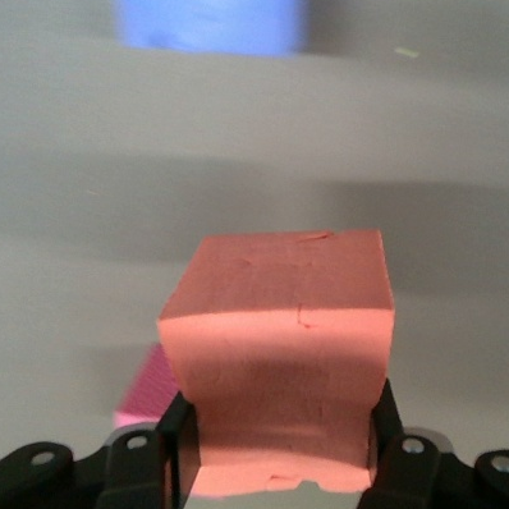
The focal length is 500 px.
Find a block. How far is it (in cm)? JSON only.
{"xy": [276, 322], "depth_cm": 13.2}
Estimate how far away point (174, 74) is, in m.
0.24
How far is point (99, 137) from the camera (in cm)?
25.7
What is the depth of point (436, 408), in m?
0.33
